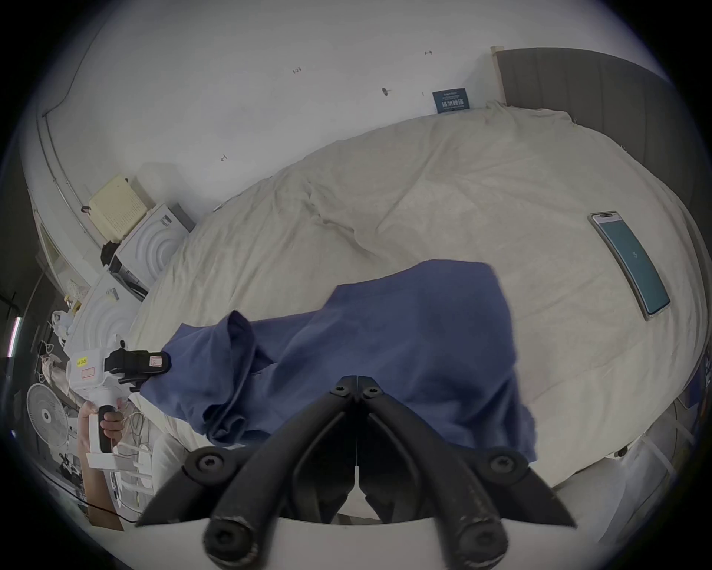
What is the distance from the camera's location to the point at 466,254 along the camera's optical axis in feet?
0.710

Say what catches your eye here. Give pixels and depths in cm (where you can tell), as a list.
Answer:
- cloth [404, 328]: 15.2 cm
- grey headboard [577, 77]
- fan [46, 416]
- phone [632, 267]

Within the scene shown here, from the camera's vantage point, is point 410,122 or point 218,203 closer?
point 410,122

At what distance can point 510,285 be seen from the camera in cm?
17.3

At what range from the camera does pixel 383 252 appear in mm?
261

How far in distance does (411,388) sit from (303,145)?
119.5cm

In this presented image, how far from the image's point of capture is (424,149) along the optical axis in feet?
1.374

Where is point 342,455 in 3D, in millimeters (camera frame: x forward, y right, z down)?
(70, -5, 71)

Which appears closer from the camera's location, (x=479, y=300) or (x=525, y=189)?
(x=479, y=300)

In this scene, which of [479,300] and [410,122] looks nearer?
[479,300]

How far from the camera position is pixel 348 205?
35.8 centimetres

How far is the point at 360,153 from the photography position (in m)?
0.581

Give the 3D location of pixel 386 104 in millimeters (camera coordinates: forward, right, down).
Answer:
(764, 146, -872)

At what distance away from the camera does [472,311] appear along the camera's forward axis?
0.137m

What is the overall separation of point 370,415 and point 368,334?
0.309 ft

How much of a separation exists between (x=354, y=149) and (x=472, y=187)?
0.523 meters

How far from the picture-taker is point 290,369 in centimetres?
16.5

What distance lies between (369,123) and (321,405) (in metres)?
1.151
